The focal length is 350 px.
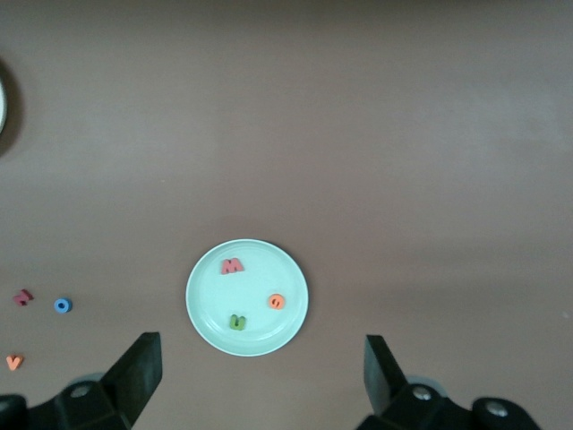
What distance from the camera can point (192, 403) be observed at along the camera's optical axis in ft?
2.002

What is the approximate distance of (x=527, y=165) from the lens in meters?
0.553

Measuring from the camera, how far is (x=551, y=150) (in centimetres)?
55.0

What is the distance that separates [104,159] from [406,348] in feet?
1.961

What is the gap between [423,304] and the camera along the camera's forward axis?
0.581 meters

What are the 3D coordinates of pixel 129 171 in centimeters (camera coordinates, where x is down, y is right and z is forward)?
(-7.4, -26.2, 56.8)

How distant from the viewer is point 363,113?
550 millimetres

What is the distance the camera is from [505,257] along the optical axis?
57.0 centimetres

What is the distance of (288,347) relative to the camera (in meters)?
0.594

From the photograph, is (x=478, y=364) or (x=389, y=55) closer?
(x=389, y=55)

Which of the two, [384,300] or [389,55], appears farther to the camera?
[384,300]

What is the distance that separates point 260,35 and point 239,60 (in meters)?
0.051

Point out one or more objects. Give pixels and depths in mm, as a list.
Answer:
- green plate (215,309): 584 mm

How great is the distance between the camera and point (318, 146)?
1.828ft

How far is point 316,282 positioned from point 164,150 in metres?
0.331

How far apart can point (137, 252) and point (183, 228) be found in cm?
9.0

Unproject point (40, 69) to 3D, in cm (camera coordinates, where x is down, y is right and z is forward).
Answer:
(-23.6, -39.8, 55.0)
